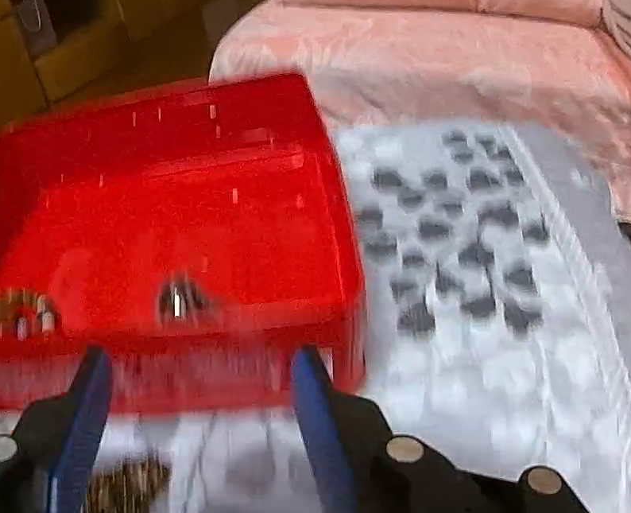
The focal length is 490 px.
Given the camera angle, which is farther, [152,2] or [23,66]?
[152,2]

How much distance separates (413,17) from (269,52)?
0.267 meters

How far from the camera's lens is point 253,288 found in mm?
277

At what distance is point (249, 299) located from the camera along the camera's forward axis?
27.1 centimetres

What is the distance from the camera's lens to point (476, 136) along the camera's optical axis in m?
0.372

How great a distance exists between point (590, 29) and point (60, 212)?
879mm

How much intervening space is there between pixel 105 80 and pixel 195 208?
1836 mm

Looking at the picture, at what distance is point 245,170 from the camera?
36.4 cm

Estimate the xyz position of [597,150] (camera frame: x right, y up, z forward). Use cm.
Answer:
(42.9, 14.7, 63.1)

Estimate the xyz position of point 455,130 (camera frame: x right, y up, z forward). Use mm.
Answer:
(118, 99, 380)

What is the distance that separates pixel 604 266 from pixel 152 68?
2009mm

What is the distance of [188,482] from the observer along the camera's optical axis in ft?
0.624

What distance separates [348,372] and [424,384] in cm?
4.4

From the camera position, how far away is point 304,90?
327 millimetres

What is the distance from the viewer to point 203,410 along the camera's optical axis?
209mm

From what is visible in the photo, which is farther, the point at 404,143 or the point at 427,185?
the point at 404,143

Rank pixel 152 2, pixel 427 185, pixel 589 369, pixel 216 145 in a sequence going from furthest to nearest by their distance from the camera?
pixel 152 2 → pixel 216 145 → pixel 427 185 → pixel 589 369

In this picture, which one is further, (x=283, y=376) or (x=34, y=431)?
(x=283, y=376)

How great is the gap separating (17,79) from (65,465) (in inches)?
74.11

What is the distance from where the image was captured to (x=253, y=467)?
19.6 centimetres

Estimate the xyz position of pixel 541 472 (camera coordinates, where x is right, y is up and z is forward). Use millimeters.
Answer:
(43, -38, 76)

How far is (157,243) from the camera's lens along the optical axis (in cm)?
31.2

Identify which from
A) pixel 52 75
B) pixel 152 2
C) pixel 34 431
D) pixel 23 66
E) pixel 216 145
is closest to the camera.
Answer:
pixel 34 431
